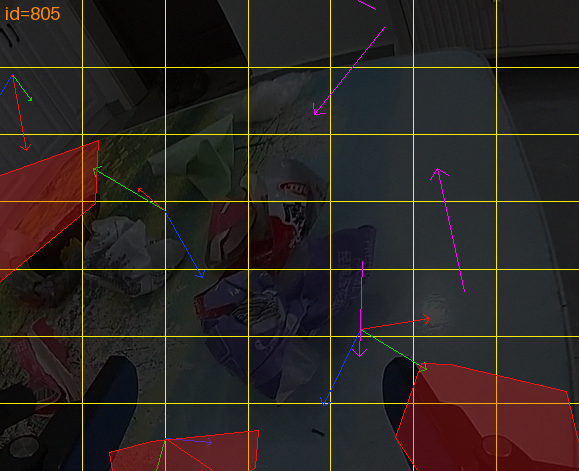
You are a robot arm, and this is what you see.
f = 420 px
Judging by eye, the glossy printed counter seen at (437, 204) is 239 millimetres from the camera.
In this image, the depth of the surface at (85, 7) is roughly 1930 millimetres.
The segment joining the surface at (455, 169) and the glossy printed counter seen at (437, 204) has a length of 34 millimetres.
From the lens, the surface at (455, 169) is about 254 millimetres away.
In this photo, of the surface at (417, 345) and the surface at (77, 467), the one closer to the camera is the surface at (77, 467).
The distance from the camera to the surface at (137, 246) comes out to 269 millimetres.
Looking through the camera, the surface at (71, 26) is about 1926 millimetres away.
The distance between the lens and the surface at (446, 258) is 210 millimetres.
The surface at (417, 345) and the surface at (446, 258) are 53 millimetres apart.
